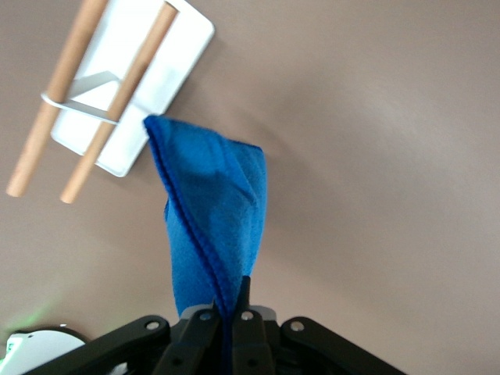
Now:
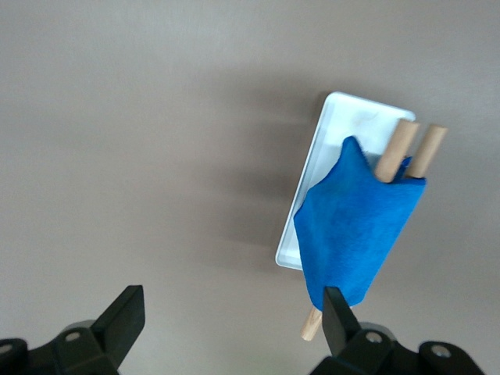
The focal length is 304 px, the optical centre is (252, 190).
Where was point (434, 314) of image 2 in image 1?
hidden
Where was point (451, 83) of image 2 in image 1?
[260, 12]
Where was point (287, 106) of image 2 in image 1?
out of view
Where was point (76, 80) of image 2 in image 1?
out of view
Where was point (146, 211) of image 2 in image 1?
out of view
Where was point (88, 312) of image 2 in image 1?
out of view
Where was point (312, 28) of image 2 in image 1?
out of view
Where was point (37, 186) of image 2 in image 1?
out of view
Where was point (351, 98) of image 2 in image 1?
out of view
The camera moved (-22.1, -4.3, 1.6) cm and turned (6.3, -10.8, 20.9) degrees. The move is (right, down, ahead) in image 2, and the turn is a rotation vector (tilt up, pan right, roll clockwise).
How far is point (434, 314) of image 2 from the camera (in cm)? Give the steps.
In image 1: hidden, so can't triangulate
Depth by eye ~ 46.7 cm
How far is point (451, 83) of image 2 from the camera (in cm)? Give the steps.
In image 1: (260, 12)
Lens distortion: small
With the camera's turn undone = (260, 12) rotated by (-6.3, 10.8, -20.9) degrees = (259, 52)
Shift in x = 259 - 451 = -192 px
Pixels from centre = 259 - 252 = 7 px
Depth = (focal length * move right - pixels from centre * move ahead) / shift = (304 * (-22.1) - 7 * 1.6) / (-192) = (-6718.4 - 11.2) / (-192) = -6729.6 / (-192) = 35.1 cm
